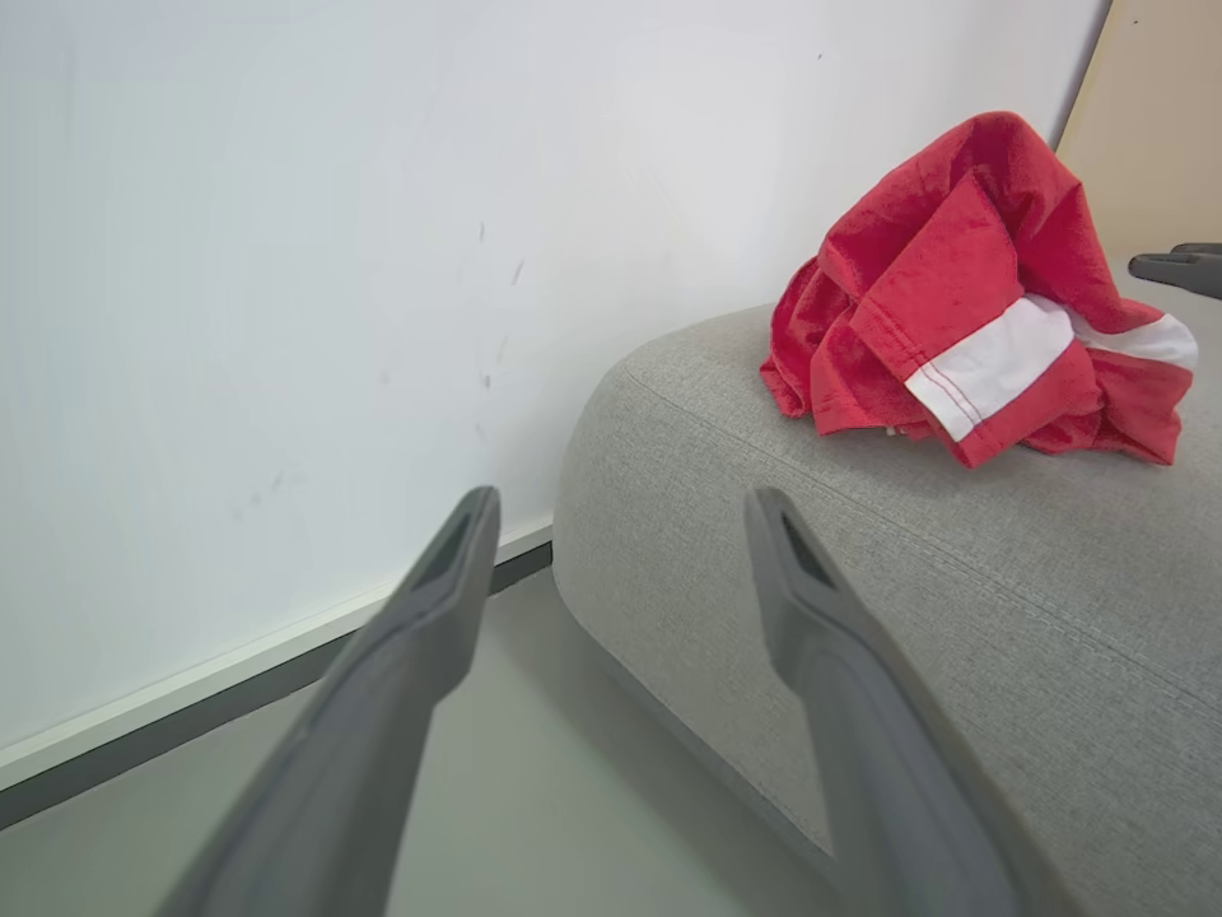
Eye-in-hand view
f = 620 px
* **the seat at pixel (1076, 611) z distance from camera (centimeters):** 28.7
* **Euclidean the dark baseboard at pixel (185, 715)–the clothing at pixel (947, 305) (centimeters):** 61.6
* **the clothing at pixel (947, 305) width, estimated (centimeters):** 20.5
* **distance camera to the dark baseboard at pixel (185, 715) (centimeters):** 49.1
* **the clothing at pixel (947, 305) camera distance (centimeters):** 31.6
